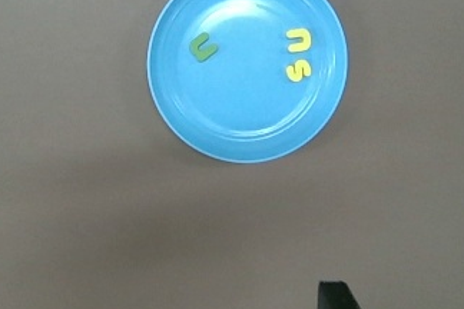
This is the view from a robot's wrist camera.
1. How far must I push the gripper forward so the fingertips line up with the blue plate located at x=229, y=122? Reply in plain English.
Roughly 405 millimetres.
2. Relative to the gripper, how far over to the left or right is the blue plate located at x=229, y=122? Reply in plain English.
My estimate is 50 millimetres right.
